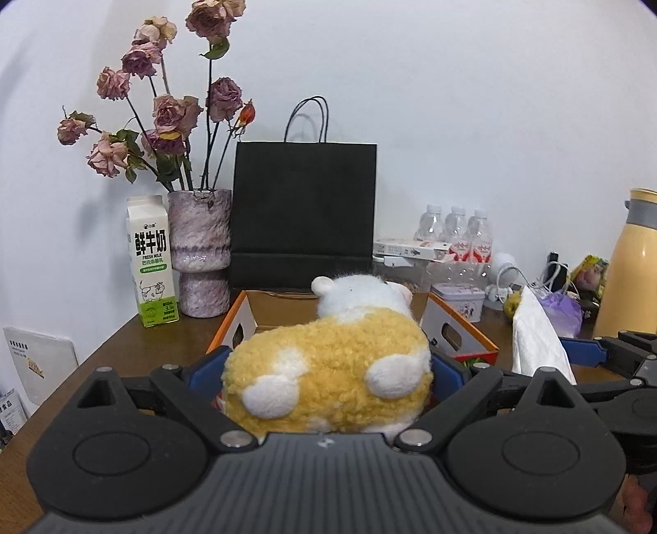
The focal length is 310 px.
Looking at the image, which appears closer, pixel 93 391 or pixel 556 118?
pixel 93 391

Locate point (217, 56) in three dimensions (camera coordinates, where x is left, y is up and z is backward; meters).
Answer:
(0.148, 0.293, -0.317)

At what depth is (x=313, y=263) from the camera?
0.546 metres

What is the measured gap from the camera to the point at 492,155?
629mm

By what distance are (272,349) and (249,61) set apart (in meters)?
0.667

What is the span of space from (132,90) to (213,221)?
1.413 ft

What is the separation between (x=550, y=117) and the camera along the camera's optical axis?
1.984 feet

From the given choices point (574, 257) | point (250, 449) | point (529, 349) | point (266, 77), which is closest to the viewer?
point (250, 449)

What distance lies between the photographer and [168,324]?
511 millimetres

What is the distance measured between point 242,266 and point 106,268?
0.405 m

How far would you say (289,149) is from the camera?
50.3cm

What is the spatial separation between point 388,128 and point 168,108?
446 millimetres

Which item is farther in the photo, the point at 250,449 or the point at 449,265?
the point at 449,265

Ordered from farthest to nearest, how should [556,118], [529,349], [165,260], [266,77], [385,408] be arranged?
1. [556,118]
2. [266,77]
3. [165,260]
4. [529,349]
5. [385,408]

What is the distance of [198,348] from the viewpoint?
444mm

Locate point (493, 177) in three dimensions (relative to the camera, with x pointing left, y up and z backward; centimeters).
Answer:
(-40.8, 23.5, -64.4)

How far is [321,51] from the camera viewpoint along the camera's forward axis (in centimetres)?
54.5

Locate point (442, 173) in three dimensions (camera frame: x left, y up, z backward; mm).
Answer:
(-262, 228, -635)

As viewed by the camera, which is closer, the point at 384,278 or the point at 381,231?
the point at 384,278

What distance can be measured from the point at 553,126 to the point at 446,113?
0.366 metres

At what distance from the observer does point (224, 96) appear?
39.0 cm

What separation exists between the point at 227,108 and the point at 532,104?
762mm

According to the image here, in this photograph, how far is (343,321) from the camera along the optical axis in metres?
0.131
